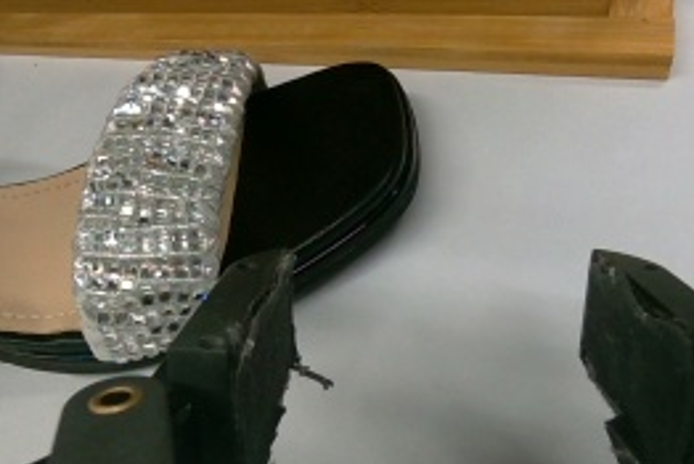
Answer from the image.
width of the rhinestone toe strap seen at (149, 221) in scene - 0.030 metres
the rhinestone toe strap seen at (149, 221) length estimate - 0.084 metres
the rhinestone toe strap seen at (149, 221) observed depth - 0.125 metres
